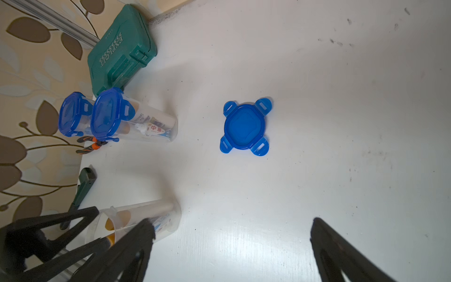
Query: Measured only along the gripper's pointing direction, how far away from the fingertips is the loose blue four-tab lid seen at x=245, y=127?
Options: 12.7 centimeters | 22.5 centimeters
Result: 22.5 centimeters
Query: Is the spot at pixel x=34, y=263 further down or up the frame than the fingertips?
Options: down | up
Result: down
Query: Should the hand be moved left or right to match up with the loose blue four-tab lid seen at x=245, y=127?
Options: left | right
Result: right
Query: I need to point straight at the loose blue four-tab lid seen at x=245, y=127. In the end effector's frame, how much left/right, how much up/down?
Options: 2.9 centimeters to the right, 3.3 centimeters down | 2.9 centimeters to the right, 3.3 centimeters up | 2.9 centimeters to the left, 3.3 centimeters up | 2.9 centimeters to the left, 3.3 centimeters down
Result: 2.9 centimeters to the right, 3.3 centimeters down
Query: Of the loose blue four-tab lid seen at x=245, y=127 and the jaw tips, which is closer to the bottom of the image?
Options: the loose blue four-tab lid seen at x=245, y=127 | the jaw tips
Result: the jaw tips
